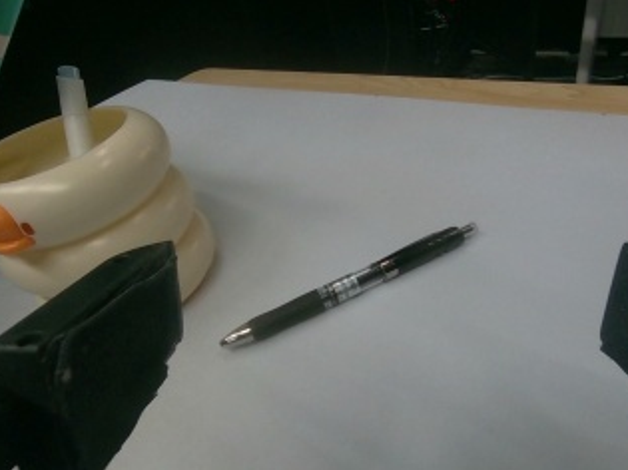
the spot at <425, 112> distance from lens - 374 mm.
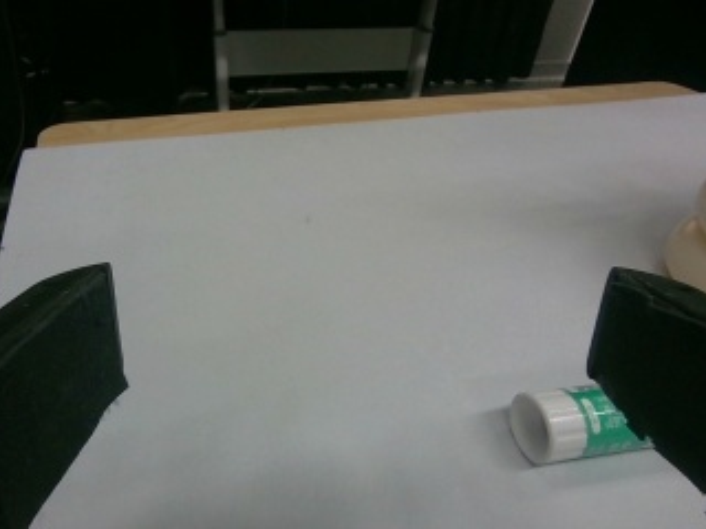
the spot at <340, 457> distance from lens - 180 mm.
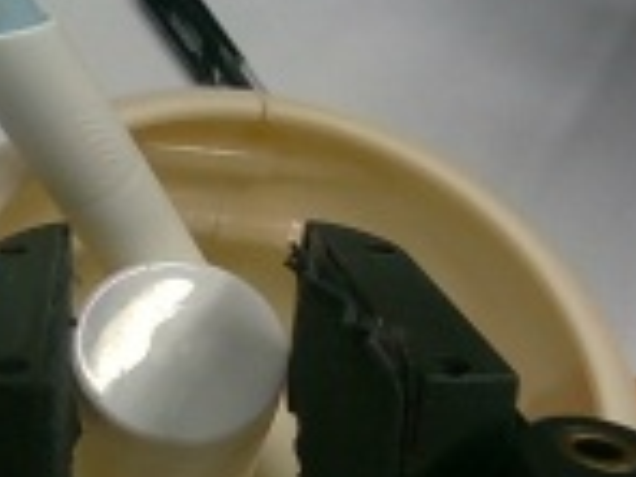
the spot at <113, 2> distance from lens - 290 mm.
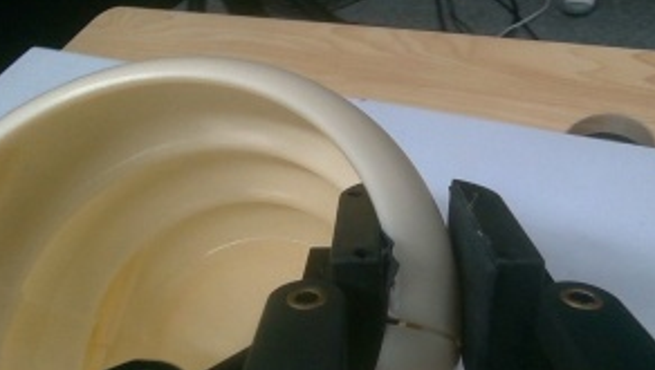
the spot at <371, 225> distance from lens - 84 mm.
